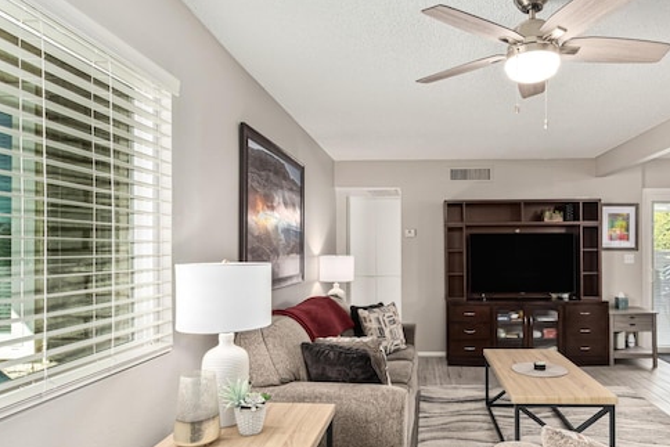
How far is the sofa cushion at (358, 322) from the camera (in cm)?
418.9
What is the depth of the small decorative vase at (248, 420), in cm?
179.8
